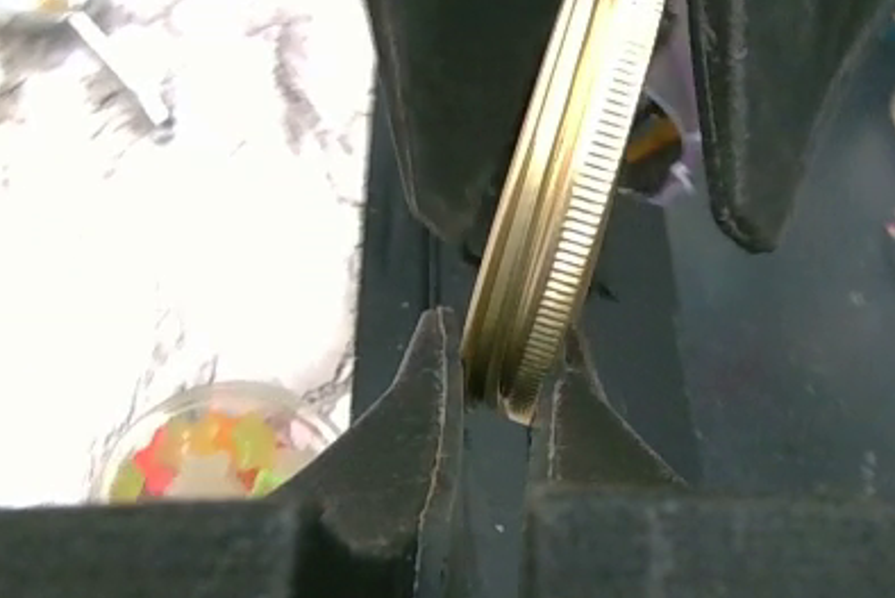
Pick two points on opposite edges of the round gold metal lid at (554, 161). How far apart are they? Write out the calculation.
Actual span ≈ 1.4 cm
Opposite edges: (513, 149), (616, 179)
Span in pixels = √((616 - 513)² + (179 - 149)²) = 107 px
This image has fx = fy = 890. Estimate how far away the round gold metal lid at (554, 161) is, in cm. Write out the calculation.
Depth = focal length · actual span / span in pixels = 890 · 1.4 / 107 = 11.6 cm
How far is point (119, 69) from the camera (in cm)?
41.6
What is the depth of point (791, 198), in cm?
12.7
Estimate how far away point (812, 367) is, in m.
0.473
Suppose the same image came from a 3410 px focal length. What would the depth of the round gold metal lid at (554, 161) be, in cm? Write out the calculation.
Depth = focal length · actual span / span in pixels = 3410 · 1.4 / 107 = 44.6 cm
